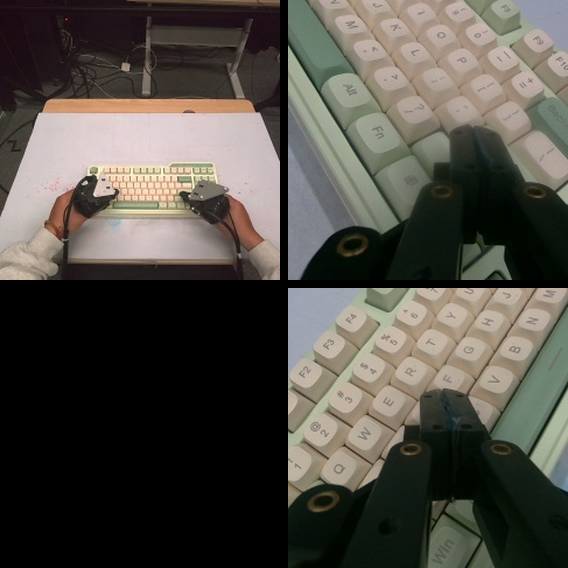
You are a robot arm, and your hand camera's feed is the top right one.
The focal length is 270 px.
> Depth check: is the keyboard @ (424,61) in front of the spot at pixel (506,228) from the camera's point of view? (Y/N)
N.
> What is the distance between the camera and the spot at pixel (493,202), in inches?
2.9in.
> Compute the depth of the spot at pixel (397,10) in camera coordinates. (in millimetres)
150mm.
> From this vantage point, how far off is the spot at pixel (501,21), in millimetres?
152mm.
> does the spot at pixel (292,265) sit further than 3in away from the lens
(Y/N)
Y.
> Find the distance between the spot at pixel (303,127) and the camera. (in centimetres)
12.1cm.
